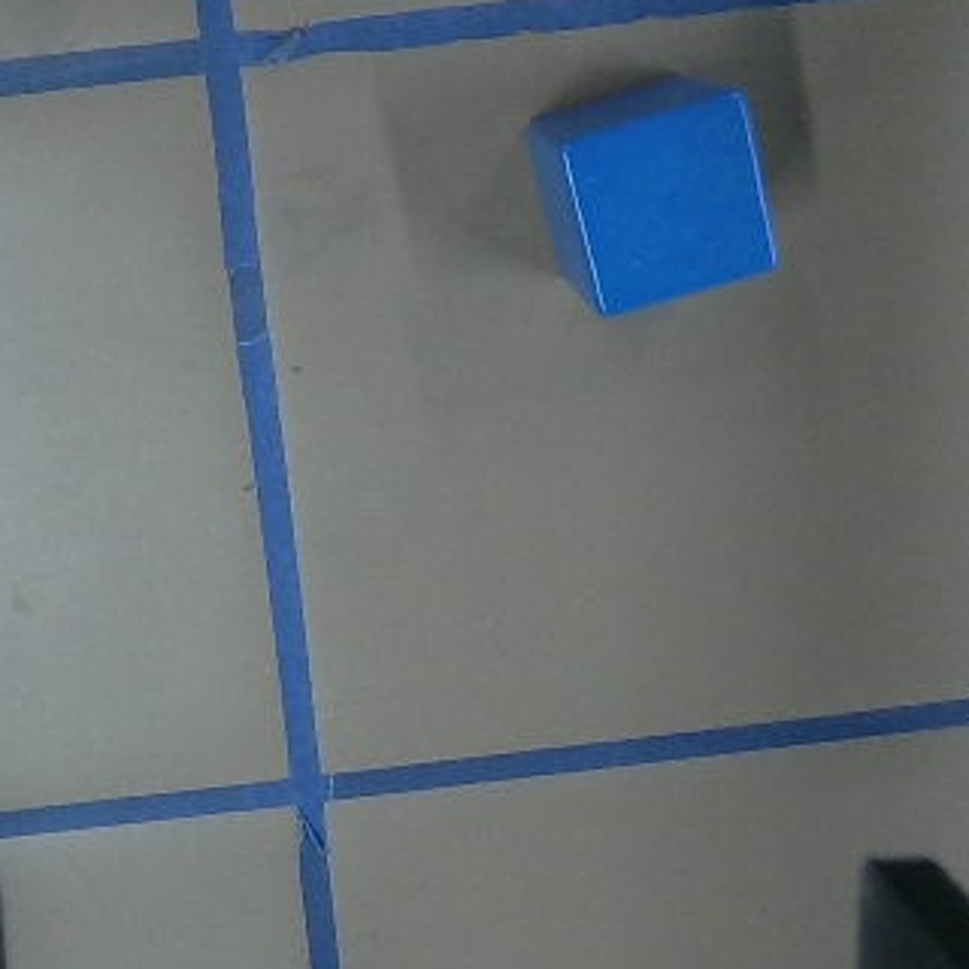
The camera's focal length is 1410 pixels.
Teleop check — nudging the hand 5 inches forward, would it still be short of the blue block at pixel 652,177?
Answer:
Yes
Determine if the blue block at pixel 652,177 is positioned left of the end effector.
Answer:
No
